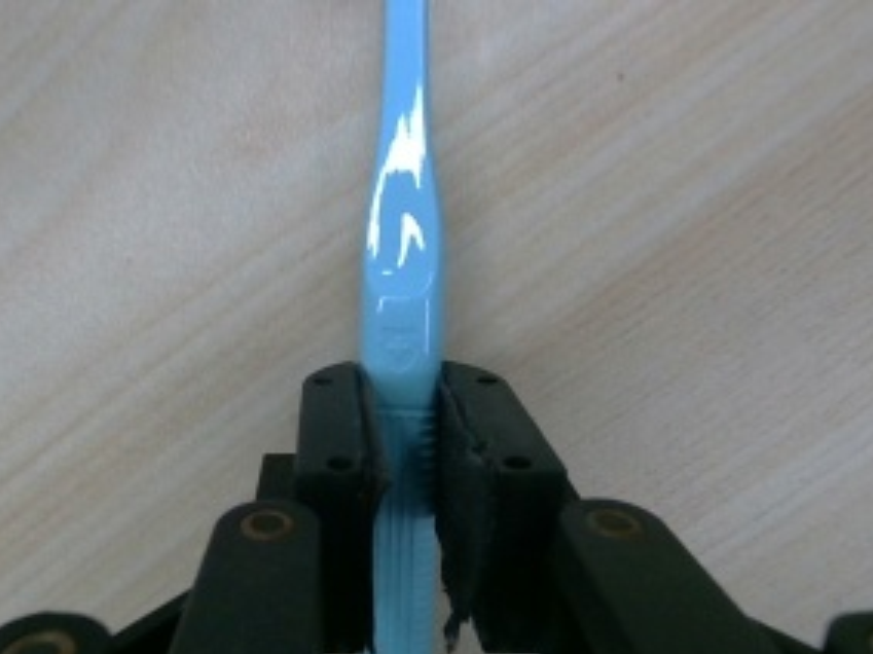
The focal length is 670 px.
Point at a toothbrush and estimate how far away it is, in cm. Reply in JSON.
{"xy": [402, 316], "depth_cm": 9.1}
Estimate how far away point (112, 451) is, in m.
0.118
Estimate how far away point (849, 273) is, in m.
0.111
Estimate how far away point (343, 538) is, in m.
0.074
